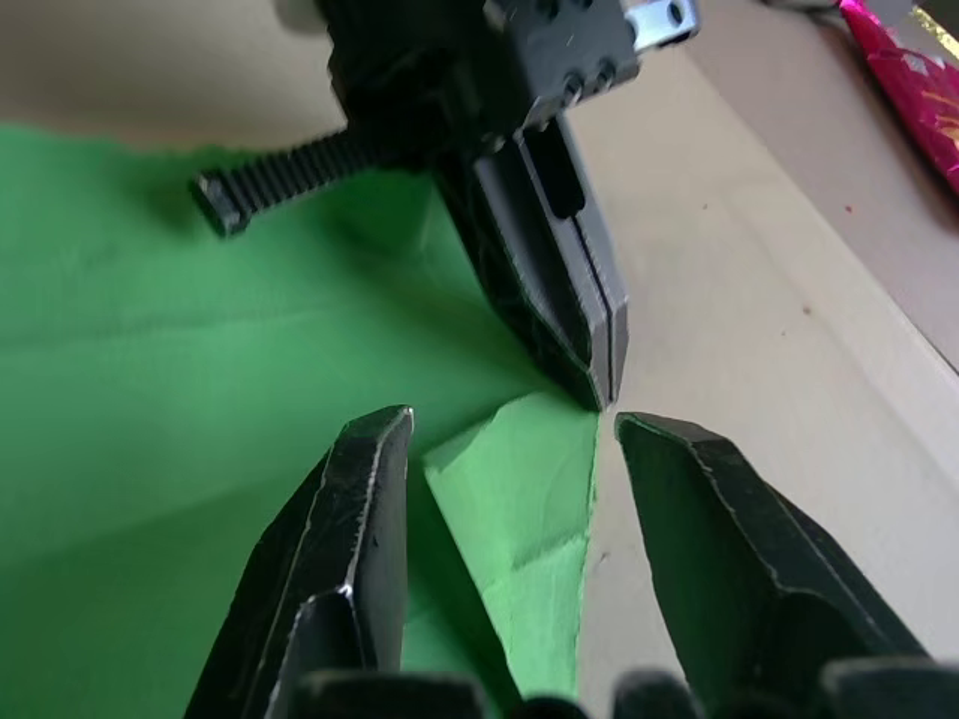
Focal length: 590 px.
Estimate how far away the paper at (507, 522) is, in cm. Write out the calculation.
Real size ~ 5.2 cm
Edge pixels: (502, 643), (512, 404)
Apparent size = sqrt((512 - 502)**2 + (643 - 404)**2) = 239 px
Distance = focal length * real size / apparent size = 590 * 5.2 / 239 = 12.8 cm
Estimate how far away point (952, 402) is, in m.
0.217
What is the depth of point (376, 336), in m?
0.137
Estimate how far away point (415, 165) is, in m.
0.140
